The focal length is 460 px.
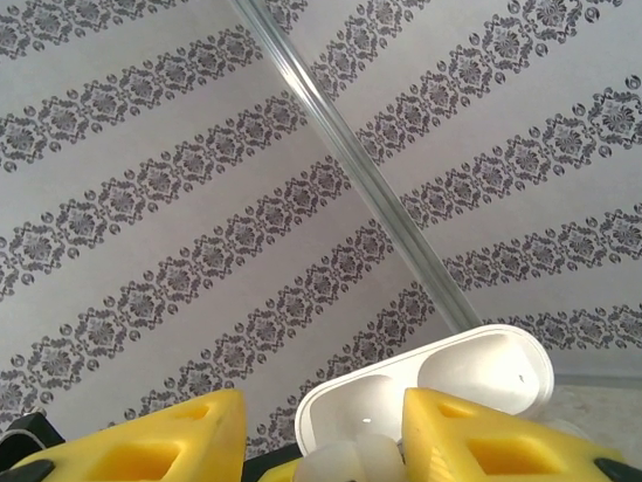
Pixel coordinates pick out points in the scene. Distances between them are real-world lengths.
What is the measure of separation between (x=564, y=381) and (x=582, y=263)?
22.1cm

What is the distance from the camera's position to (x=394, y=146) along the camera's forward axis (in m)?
0.75

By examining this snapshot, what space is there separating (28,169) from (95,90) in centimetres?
14.6

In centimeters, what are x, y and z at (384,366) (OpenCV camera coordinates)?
(1.5, 3.0, 10.9)

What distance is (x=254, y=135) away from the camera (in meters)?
0.75

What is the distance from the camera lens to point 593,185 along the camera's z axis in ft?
1.79

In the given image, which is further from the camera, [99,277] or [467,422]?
[99,277]

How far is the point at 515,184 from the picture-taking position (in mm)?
625

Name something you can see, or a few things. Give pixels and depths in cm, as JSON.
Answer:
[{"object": "wall", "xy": [124, 186], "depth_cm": 64.5}, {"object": "earbud", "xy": [346, 480], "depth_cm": 8.2}, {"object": "open charging case", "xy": [463, 379], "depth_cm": 10.2}]

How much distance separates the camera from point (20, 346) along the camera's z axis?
21.85 inches

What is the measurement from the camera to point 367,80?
0.71 metres

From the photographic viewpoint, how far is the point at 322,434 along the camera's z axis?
0.360 ft

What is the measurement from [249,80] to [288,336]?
42.4 centimetres

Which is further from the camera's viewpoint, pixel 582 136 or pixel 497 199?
pixel 497 199

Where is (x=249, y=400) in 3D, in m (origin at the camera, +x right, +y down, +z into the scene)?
(-0.102, 0.229, 0.661)

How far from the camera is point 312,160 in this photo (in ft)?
2.58

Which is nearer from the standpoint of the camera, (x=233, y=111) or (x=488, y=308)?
(x=233, y=111)

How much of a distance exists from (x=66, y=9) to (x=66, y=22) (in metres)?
0.02
